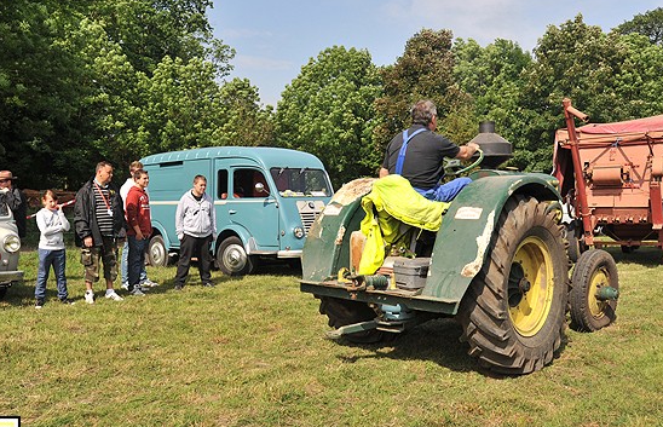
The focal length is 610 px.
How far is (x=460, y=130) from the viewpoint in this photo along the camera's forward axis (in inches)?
1233

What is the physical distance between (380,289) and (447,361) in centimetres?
95

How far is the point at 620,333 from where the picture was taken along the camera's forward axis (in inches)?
247

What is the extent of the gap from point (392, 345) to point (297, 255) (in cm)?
506

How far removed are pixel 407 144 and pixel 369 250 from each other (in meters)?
0.99

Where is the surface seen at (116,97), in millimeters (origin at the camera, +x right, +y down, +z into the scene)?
(-10671, -5770, 29657)

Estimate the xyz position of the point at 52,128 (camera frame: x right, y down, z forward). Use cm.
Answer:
(-1280, -389, 2737)

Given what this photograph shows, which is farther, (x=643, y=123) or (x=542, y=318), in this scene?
(x=643, y=123)

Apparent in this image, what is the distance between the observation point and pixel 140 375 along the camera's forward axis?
4.94m

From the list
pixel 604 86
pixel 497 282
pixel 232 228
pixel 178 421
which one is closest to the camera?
pixel 178 421

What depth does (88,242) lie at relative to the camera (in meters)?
7.87

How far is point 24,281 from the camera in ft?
33.0

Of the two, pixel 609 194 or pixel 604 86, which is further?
pixel 604 86

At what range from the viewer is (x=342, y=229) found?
5440mm

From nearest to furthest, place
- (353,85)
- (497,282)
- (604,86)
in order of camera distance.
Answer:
1. (497,282)
2. (604,86)
3. (353,85)

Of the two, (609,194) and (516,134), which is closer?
(609,194)

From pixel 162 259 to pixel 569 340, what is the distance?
28.8 ft

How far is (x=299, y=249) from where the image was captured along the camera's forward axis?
35.4 ft

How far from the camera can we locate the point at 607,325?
21.5ft

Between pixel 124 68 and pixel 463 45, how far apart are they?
3258cm

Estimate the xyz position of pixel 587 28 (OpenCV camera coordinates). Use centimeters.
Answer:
(1352, -980, 3208)

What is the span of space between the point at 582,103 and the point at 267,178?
25.2m

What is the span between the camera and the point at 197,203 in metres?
9.68
